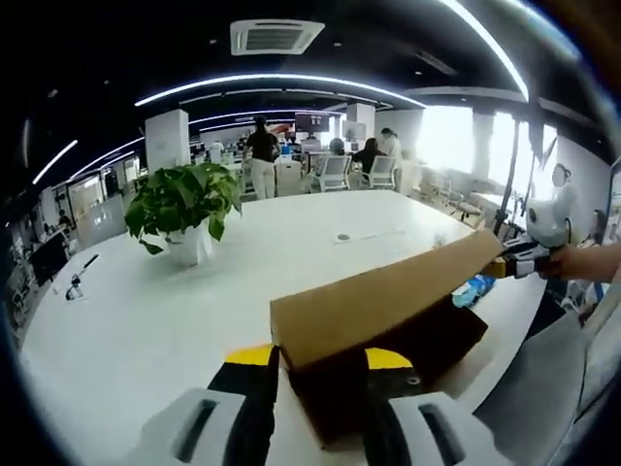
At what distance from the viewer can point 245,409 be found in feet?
0.168

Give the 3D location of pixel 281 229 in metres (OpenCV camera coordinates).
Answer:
(-0.138, -0.086, 0.728)

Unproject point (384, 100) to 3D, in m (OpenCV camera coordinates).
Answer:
(1.769, -4.187, 4.232)

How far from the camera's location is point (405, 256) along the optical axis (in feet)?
1.885

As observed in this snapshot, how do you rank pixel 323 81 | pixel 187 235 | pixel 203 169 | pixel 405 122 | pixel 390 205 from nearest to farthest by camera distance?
pixel 203 169 → pixel 187 235 → pixel 390 205 → pixel 323 81 → pixel 405 122

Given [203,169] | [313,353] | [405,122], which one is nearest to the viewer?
[313,353]

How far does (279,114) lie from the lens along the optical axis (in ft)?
17.290

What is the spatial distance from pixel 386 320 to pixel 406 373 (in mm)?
43

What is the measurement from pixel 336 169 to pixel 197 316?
8.752ft

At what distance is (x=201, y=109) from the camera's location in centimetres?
404.5

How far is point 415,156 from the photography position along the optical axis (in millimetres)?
4382

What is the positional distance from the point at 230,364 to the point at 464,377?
36.9cm

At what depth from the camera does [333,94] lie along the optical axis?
413.1 cm

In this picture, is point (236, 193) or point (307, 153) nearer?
point (236, 193)

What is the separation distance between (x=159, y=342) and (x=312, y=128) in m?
3.380

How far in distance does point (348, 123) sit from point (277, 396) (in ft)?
12.987

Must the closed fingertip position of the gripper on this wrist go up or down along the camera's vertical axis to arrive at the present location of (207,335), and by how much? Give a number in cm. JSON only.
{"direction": "down", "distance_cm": 10.7}

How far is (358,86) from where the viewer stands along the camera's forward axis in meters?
3.576

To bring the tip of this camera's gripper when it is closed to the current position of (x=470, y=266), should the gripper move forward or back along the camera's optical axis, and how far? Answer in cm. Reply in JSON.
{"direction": "forward", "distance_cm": 3.4}

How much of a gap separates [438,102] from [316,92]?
9.895ft

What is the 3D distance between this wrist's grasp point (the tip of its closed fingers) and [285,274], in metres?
0.386

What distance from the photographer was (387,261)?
55.5cm

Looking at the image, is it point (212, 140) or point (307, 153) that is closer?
point (307, 153)

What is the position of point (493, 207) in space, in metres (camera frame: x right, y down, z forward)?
(1.838, -0.490, 1.545)

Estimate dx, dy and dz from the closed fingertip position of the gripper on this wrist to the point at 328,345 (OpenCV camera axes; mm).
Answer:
(7, -2, -24)

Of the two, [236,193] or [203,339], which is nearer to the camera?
[203,339]

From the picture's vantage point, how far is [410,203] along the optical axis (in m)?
1.077
